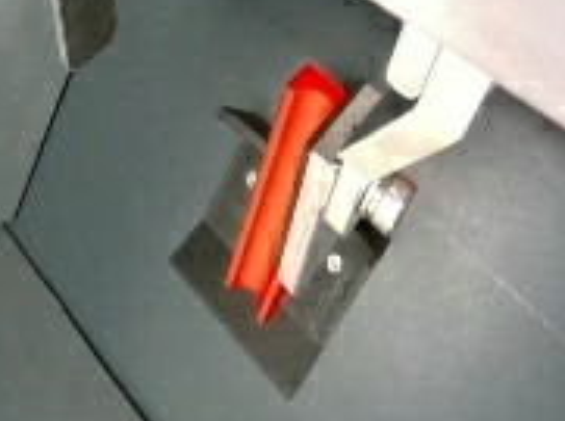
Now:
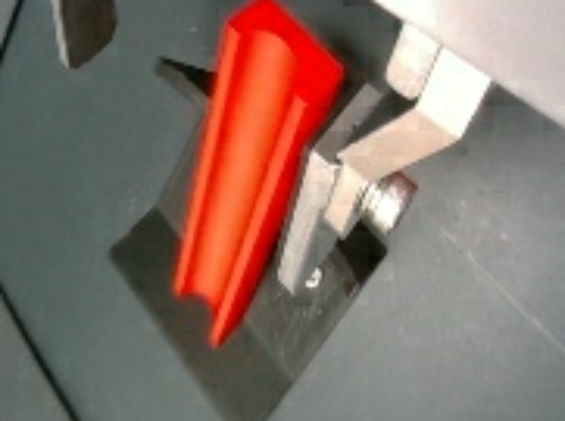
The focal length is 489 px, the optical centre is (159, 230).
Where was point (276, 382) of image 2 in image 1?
[309, 348]
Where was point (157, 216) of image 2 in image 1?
[206, 229]
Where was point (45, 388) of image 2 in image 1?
[106, 380]
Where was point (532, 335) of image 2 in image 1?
[498, 292]
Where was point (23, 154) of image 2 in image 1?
[80, 185]
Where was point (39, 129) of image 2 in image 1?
[94, 163]
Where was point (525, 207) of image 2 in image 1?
[488, 200]
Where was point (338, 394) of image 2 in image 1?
[357, 354]
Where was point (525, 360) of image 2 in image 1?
[494, 311]
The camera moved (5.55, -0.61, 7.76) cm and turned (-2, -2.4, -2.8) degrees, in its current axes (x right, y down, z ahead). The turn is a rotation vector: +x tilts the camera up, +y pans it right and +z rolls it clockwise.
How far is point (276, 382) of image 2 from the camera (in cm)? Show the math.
Match in image 1: (309, 348)
Lens distortion: small, but non-square pixels can throw off triangulation
Depth ≈ 28.0 cm
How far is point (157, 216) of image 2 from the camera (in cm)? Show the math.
Match in image 1: (206, 229)
Lens distortion: small
Corrected for the turn = (206, 229) rotated by (2, 2.4, 2.8) degrees = (227, 215)
Disparity in x = 227 − 157 = 70 px
Pixels from centre = 227 − 159 = 68 px
Depth = (focal length × move right − pixels from centre × move ahead) / disparity = (489 × 5.55 − 68 × 7.76) / 70 = (2713.95 − 527.68) / 70 = 2186.27 / 70 = 31.2 cm
